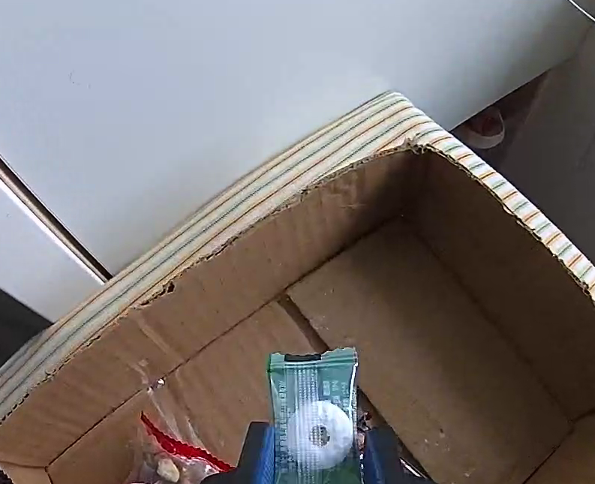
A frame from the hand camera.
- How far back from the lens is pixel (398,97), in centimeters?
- 30.8 centimeters
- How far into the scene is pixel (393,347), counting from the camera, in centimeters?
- 21.7 centimeters
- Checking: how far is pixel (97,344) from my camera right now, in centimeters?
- 16.7 centimeters
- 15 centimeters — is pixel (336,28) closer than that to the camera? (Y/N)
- N
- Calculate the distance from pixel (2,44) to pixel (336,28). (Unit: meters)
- 0.170 meters
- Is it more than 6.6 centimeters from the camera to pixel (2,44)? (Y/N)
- Y
